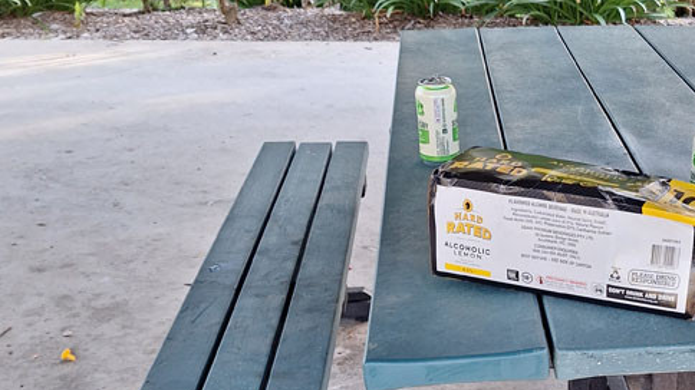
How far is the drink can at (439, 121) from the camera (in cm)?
214.6
